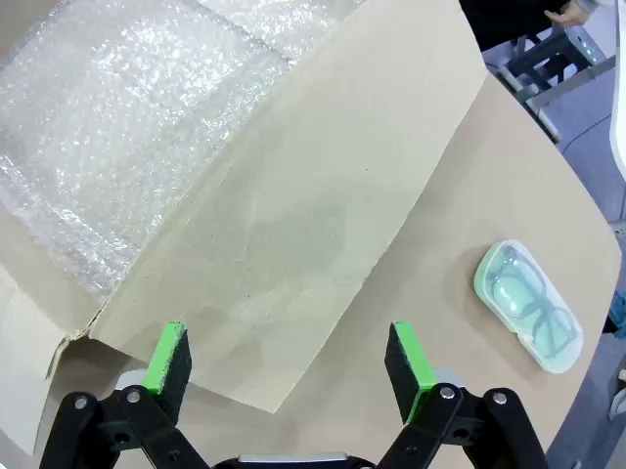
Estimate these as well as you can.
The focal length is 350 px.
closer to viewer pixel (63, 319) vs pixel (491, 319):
Pixel (63, 319).
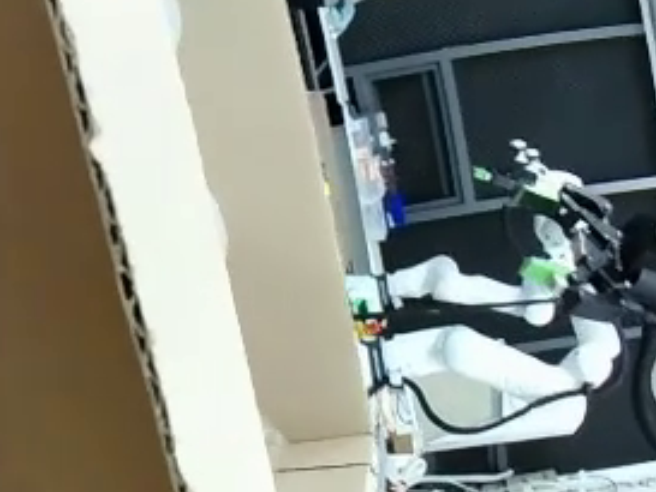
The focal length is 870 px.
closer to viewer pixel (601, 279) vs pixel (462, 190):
Pixel (601, 279).
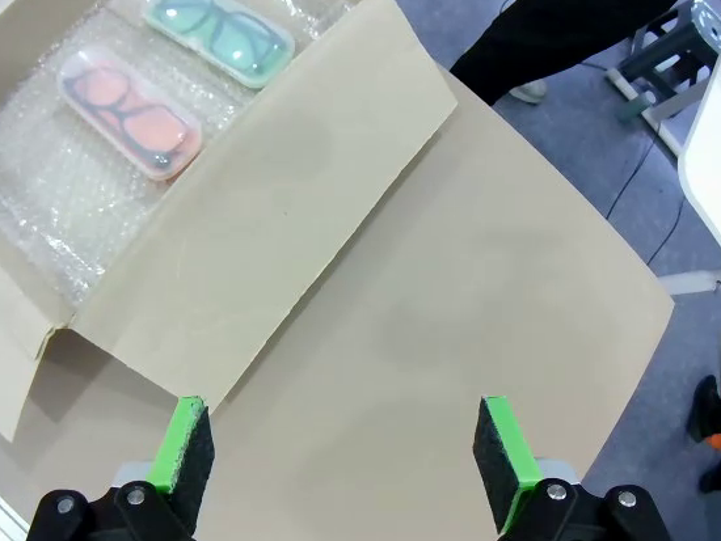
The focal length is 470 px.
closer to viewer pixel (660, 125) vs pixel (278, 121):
Pixel (278, 121).
